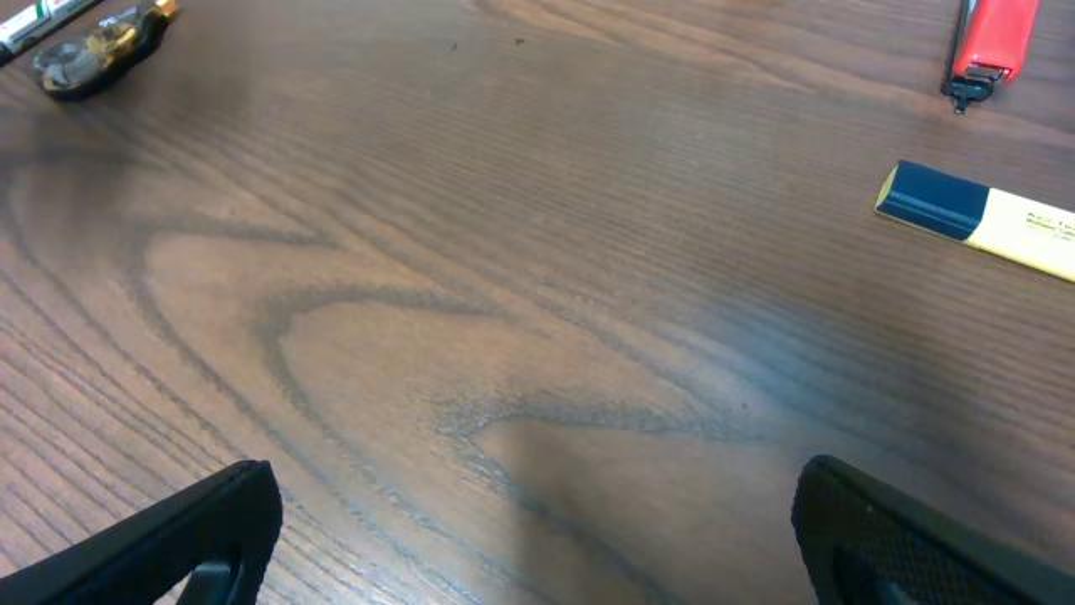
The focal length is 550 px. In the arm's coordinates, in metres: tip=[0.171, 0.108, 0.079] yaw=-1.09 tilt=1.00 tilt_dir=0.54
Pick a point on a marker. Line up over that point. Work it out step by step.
Marker: pixel (971, 212)
Where the gripper would land: (560, 566)
Error right in the picture ≈ 0.161 m
Error up in the picture ≈ 0.119 m
Picture right, in the arm's axes = (cos(yaw), sin(yaw)) = (cos(-1.09), sin(-1.09)) = (0.462, -0.887)
Picture up, in the arm's axes = (-sin(yaw), cos(yaw)) = (0.887, 0.462)
Move = error right * picture right + error up * picture up = 0.161 * (0.462, -0.887) + 0.119 * (0.887, 0.462) = (0.180, -0.088) m
Target = tip + move = (0.171, 0.108) + (0.180, -0.088) = (0.351, 0.020) m
Length of the move = sqrt(0.180^2 + (-0.088)^2) = 0.200 m
Lined up before the move (within 0.02 m)? 0.200 >= 0.02, so no
